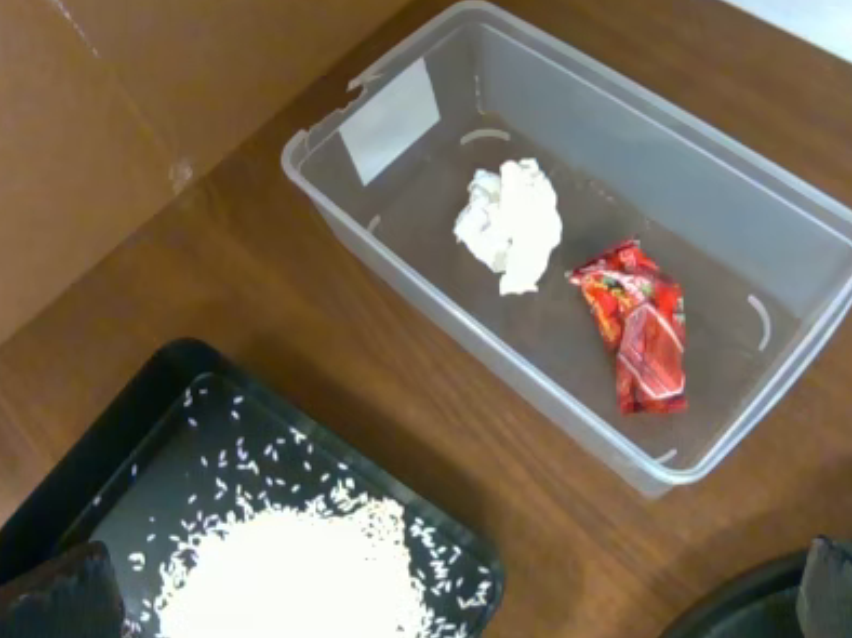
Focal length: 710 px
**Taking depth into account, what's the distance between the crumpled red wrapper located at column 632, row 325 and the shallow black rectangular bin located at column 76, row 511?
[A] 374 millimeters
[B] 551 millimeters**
A

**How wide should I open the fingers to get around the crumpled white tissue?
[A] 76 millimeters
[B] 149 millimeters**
A

